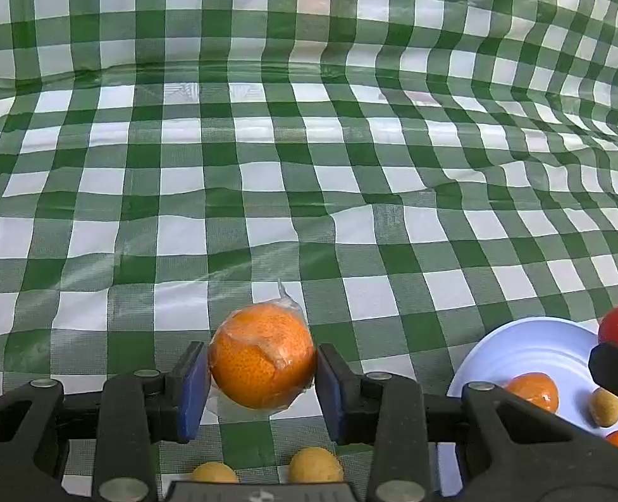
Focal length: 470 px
Euclidean distance the green checked cloth @ (278, 172) to the wrapped orange @ (262, 356): 246 millimeters
farther one between the wrapped orange @ (262, 356) and the green checked cloth @ (278, 172): the green checked cloth
Euclidean the spot at (472, 112)–the spot at (481, 21): 105 millimeters
camera-to-spot at (508, 73) distance: 502 millimeters
depth reading for the spot at (207, 6): 379 millimeters
shallower of the spot at (150, 85) and the spot at (380, 323): the spot at (380, 323)
greater camera distance (the spot at (227, 451), the spot at (481, 21)): the spot at (481, 21)
